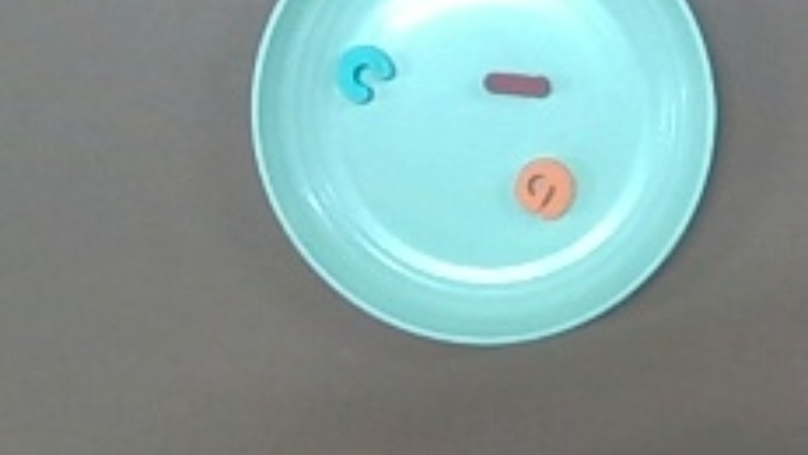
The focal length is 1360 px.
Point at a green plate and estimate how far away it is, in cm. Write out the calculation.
Pixel: (459, 260)
Opposite edges: (253, 113), (718, 113)
Apparent span = 718 - 253 = 465 px
Real span ~ 19.8 cm
Distance from the camera = focal length * real span / apparent span = 1360 * 19.8 / 465 = 57.9 cm
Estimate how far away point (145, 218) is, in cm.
60.7
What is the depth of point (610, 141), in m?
0.593
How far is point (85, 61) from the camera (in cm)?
59.9
